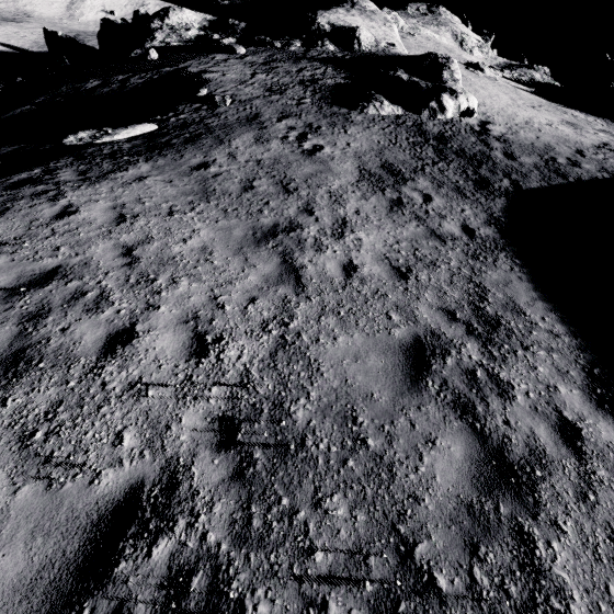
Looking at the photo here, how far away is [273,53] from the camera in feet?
78.0

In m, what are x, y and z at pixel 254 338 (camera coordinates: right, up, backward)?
(-0.76, -0.45, -5.08)

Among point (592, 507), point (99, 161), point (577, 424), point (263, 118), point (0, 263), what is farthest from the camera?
point (263, 118)

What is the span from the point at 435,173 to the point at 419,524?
443 inches

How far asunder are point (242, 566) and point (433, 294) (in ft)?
16.8

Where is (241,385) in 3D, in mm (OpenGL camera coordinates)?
(-827, -989, -4449)

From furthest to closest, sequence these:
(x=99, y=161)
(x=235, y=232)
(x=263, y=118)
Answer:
(x=263, y=118), (x=99, y=161), (x=235, y=232)

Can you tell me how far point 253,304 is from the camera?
5628mm

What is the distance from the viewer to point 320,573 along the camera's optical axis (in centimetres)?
306

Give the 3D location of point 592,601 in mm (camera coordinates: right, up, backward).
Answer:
(2414, -2486, -3055)

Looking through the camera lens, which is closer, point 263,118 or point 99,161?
point 99,161

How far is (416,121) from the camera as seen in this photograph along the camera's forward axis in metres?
16.3

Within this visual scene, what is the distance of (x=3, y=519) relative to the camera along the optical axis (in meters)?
3.02

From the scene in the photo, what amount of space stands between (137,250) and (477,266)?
22.5 feet

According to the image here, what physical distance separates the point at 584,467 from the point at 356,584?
2957 mm

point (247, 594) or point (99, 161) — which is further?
point (99, 161)

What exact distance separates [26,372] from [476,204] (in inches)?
435

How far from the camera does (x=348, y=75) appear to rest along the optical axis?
21.2 meters

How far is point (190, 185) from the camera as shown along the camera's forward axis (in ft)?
29.4

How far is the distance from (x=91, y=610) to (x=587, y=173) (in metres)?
17.9

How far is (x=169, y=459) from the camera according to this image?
3.63 metres

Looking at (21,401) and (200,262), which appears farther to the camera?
(200,262)

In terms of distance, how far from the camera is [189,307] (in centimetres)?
535
